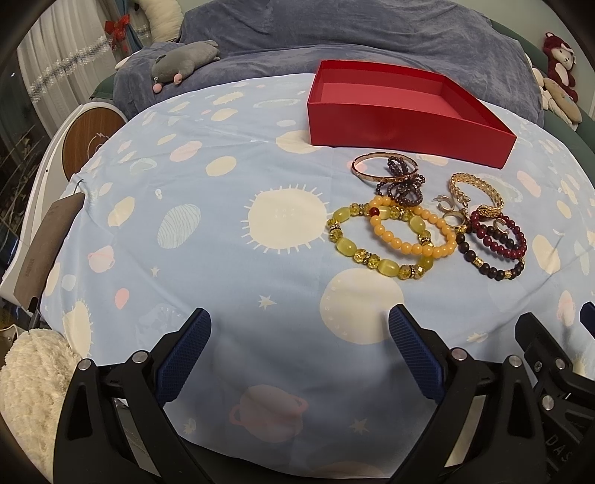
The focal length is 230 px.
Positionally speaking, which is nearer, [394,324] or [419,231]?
[394,324]

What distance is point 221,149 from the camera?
0.794 feet

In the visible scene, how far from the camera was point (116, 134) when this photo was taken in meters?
0.41

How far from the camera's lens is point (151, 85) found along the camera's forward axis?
769mm

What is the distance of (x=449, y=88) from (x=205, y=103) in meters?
0.47

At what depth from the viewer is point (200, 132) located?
280 mm

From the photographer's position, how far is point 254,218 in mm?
175

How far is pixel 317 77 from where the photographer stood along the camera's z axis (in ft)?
0.83

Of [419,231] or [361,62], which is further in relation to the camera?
[361,62]

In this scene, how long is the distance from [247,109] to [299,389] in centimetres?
35.9

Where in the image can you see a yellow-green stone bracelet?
(376, 242)

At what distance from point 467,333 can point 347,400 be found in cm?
8.5

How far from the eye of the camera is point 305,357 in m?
0.11

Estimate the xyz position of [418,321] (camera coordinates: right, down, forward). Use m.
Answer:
(0.072, 0.047, 0.117)

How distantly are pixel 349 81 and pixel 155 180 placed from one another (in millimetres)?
363

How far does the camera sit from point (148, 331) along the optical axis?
0.416 feet

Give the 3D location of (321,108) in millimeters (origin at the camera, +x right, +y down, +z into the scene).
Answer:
(22, -123, 184)

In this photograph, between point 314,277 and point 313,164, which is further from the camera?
point 313,164
